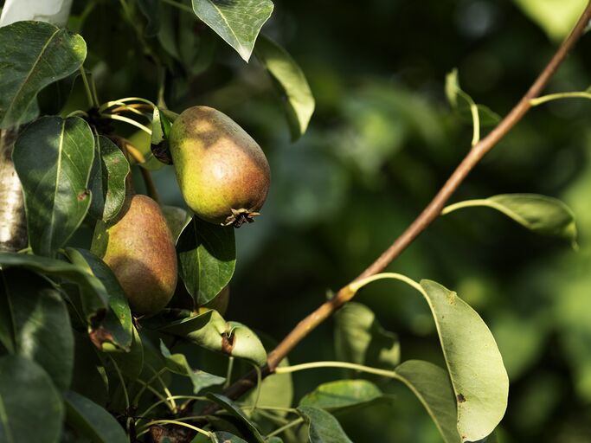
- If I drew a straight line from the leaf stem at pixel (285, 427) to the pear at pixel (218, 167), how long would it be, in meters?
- approx. 0.178 m
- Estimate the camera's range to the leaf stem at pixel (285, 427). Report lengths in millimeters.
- approx. 824 mm
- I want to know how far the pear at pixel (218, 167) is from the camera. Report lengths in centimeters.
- approx. 73.8 cm
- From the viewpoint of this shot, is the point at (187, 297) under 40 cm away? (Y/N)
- N
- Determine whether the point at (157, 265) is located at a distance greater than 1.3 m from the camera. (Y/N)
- N
